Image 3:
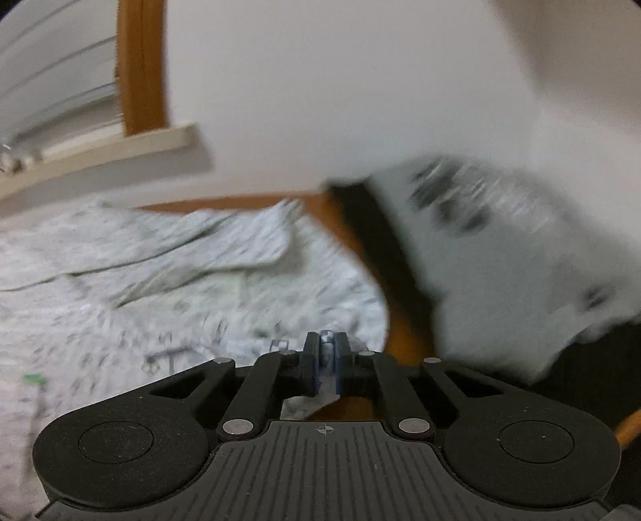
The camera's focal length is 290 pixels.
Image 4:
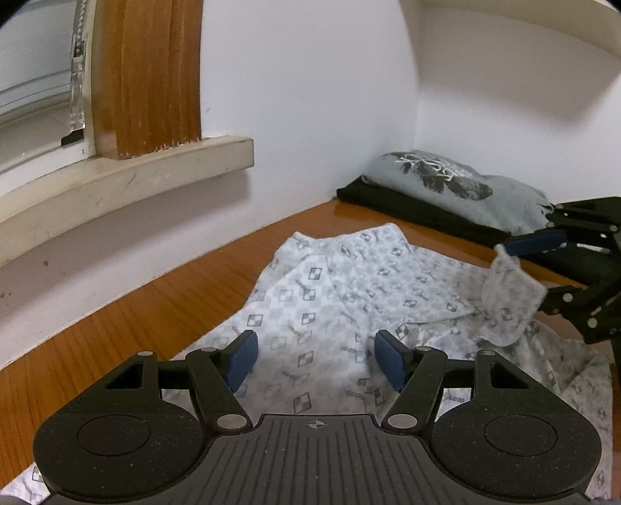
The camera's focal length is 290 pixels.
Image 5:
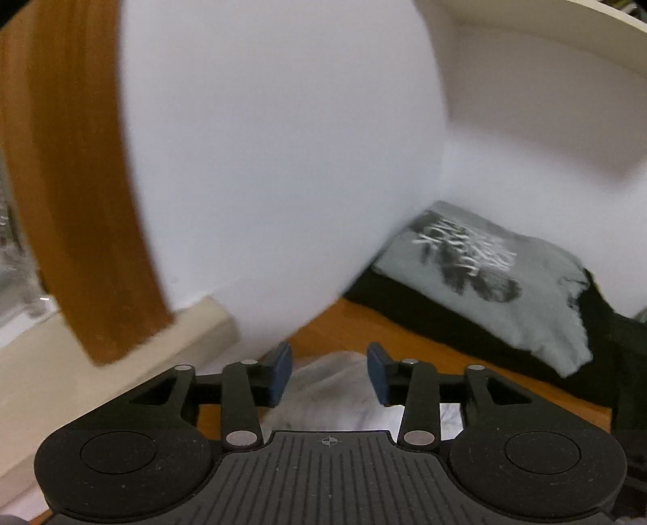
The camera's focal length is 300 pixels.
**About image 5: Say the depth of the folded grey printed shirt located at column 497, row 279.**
Around 37.4 cm.

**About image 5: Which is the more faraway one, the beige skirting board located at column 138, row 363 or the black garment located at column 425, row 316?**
The black garment.

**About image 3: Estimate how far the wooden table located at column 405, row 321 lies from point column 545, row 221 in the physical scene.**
Around 23.0 cm.

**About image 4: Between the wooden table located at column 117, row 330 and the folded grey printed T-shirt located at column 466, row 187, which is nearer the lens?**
The wooden table.

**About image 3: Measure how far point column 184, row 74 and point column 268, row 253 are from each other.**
Around 28.3 cm.

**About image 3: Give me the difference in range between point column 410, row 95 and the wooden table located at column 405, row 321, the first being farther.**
Around 15.9 cm.

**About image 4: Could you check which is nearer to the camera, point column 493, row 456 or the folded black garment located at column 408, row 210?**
Point column 493, row 456.

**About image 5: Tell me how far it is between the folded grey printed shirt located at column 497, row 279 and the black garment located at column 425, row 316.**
Around 11.9 cm.

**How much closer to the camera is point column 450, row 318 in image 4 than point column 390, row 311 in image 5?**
19.2 cm.

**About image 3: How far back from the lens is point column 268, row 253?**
Around 24.7 cm.

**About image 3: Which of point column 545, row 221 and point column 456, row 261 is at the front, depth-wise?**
Point column 456, row 261.

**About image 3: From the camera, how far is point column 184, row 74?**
Around 30.0 cm.

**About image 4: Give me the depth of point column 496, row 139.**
Around 53.5 cm.

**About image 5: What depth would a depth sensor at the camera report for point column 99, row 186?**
Around 12.6 cm.

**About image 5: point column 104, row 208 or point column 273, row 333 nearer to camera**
Point column 104, row 208.

